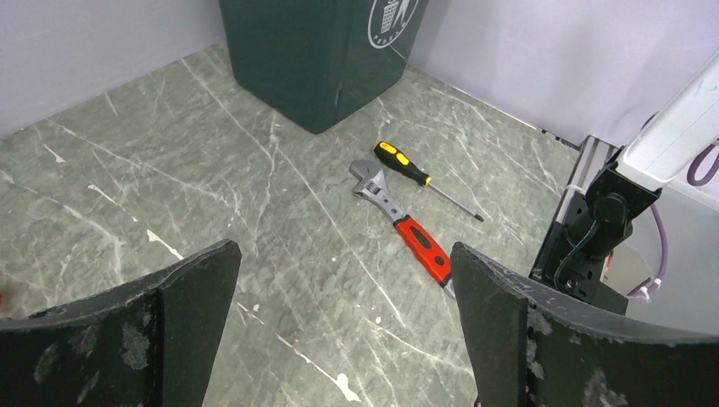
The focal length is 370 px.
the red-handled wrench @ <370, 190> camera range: 53.6 cm
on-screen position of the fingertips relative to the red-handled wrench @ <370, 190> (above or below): below
